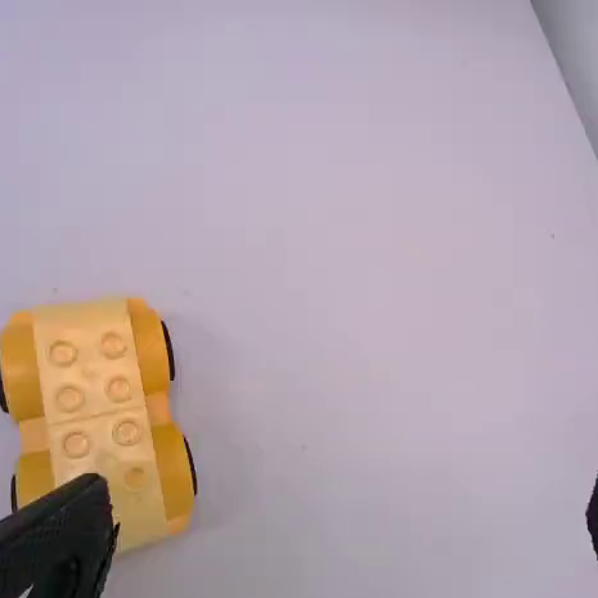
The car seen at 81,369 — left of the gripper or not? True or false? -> true
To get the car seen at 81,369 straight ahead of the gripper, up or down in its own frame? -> down
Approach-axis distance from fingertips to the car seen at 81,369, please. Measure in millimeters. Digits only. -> 77
